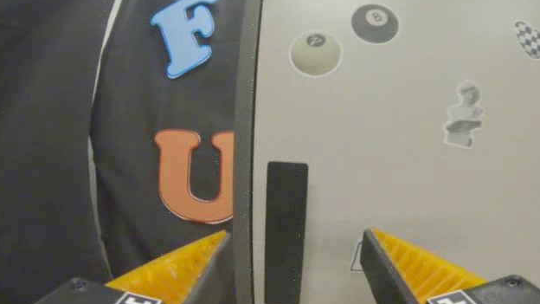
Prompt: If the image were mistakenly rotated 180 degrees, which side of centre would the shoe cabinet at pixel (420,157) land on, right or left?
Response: Left

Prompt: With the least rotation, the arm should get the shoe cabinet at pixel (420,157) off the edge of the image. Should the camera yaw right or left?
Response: Left

